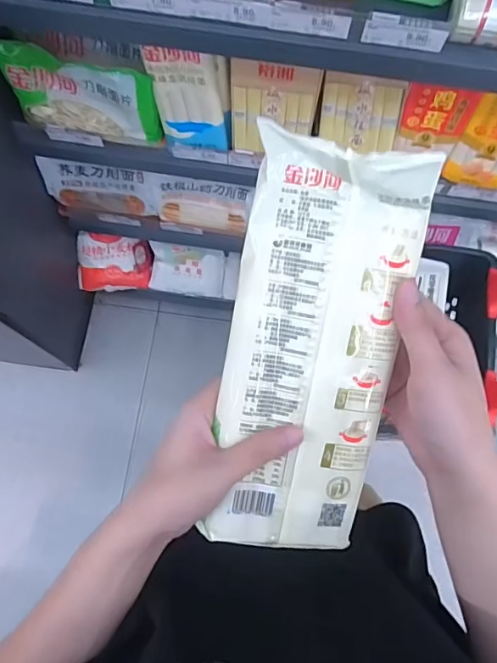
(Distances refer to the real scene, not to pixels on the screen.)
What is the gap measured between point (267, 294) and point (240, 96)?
2.001 ft

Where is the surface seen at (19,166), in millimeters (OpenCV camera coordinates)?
(-485, -349, 1041)

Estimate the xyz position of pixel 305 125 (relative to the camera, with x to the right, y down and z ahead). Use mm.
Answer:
(97, -349, 834)

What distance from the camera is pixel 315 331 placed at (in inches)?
12.56

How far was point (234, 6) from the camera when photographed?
0.605 m

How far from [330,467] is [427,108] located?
0.690 m

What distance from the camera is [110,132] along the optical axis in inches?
34.82

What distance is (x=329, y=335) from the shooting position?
31.7 cm

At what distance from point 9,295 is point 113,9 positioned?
768mm

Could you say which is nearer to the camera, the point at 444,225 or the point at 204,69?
the point at 204,69

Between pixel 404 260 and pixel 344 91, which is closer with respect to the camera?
pixel 404 260

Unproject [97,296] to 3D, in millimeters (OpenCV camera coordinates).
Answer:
(-492, -114, 1597)

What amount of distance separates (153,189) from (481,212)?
2.275ft

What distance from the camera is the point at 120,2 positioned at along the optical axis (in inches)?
24.51

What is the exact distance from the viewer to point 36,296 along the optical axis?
1302mm

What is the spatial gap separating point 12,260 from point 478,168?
3.340ft

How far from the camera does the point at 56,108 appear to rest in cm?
86.3

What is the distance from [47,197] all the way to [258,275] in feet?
3.403

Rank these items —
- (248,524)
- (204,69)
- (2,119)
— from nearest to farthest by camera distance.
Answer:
1. (248,524)
2. (204,69)
3. (2,119)

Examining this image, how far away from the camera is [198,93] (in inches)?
31.28

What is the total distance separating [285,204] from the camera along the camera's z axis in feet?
1.004

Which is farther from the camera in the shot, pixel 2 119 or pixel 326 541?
pixel 2 119

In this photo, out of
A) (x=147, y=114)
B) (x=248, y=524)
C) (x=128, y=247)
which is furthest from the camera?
(x=128, y=247)
